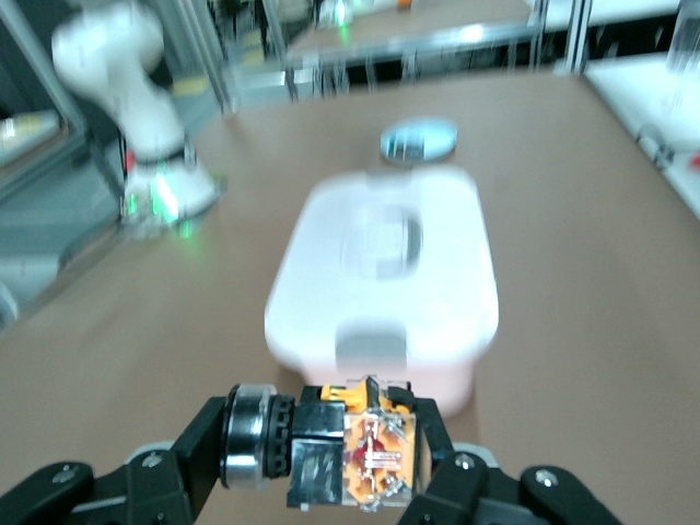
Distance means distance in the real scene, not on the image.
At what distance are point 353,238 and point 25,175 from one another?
1488mm

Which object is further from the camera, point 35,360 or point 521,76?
point 521,76

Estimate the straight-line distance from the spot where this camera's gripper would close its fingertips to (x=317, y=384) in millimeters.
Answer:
302

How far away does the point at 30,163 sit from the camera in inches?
58.26

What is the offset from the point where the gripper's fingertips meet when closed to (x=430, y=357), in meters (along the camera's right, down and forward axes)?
(0.081, 0.024, 0.220)

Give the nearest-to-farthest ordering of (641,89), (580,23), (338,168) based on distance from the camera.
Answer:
(338,168)
(641,89)
(580,23)

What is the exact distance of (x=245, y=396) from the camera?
0.464 ft

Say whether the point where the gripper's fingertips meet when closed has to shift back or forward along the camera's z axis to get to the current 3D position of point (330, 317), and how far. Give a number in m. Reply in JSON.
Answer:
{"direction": "forward", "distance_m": 0.259}

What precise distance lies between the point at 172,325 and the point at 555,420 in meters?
0.570

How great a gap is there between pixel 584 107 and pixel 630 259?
0.622 meters

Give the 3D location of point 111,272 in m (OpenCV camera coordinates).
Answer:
(-0.485, 0.017, 0.845)

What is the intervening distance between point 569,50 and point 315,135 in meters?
0.827

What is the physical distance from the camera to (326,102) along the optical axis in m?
1.446

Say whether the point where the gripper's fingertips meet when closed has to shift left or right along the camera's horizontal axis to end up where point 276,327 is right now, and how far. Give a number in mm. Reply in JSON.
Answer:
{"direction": "left", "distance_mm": 66}

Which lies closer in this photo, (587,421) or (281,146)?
(587,421)

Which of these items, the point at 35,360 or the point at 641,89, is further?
the point at 641,89

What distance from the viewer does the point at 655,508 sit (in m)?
0.383

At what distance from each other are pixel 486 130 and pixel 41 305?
105.4 centimetres

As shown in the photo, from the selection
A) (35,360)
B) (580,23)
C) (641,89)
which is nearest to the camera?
(35,360)

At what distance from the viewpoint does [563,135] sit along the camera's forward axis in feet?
3.218

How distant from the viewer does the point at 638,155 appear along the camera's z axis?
33.81 inches

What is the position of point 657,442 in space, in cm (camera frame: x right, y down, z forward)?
(31.0, 18.1, 42.6)

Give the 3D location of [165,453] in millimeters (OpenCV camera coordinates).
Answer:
(-52, 52, 116)

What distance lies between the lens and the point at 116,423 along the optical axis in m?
0.555

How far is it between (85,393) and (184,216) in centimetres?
44.8

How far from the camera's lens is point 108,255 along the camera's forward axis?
0.900 meters

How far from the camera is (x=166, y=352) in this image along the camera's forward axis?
2.108 feet
